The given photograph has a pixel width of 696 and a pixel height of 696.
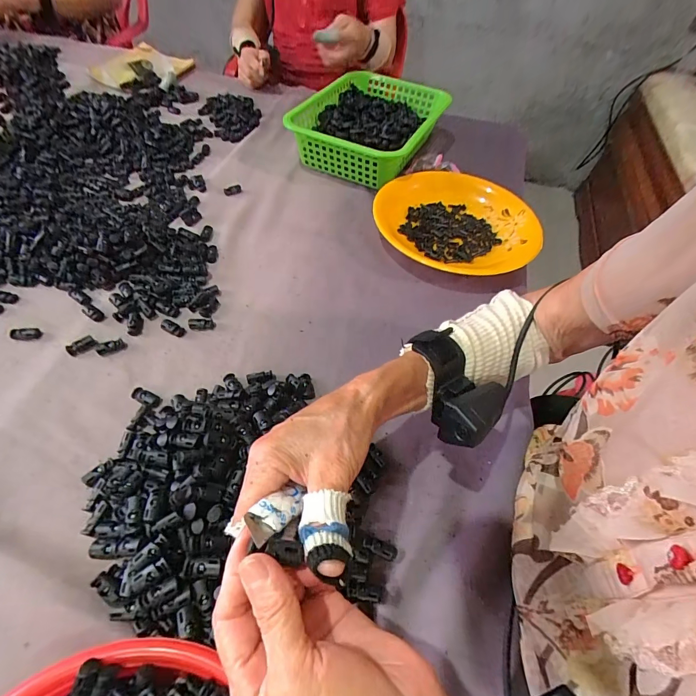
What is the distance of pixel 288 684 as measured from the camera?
146 millimetres

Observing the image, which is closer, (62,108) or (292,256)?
(292,256)

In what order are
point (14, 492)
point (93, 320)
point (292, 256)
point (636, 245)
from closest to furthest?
point (636, 245) < point (14, 492) < point (93, 320) < point (292, 256)

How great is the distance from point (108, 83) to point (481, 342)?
3.102ft

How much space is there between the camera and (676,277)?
0.718 feet

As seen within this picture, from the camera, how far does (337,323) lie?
469 mm

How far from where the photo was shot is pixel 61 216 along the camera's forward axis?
524mm

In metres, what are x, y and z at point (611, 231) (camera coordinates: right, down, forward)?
(0.989, -0.439, 1.391)

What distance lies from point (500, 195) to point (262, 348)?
1.480 feet

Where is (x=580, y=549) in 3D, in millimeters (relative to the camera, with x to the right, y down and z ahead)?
(152, 132, 242)

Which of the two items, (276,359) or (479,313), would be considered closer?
(479,313)

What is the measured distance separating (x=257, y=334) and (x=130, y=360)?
5.49 inches

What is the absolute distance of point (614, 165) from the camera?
132.7 centimetres

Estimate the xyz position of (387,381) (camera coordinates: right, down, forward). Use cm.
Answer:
(2.8, 2.4, 25.8)

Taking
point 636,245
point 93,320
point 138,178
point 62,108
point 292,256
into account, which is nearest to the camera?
point 636,245

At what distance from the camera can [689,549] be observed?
17.8 centimetres

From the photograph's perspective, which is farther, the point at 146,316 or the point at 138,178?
the point at 138,178

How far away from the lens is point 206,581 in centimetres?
27.7

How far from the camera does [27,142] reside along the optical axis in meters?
0.630

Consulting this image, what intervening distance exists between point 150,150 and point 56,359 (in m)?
0.426

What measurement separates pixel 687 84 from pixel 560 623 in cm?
173.3

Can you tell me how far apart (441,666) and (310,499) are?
0.183 metres

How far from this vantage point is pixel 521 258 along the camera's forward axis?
517 millimetres
